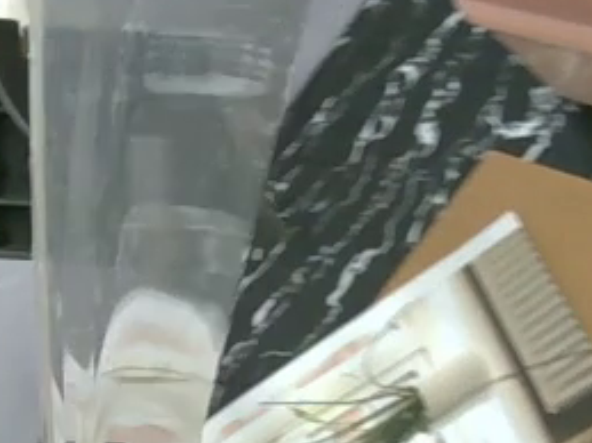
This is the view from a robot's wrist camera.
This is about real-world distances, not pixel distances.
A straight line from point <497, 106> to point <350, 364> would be 22.1 centimeters long.
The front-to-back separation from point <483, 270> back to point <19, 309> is 17.7 centimeters.
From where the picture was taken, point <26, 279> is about 86.2 centimeters away.
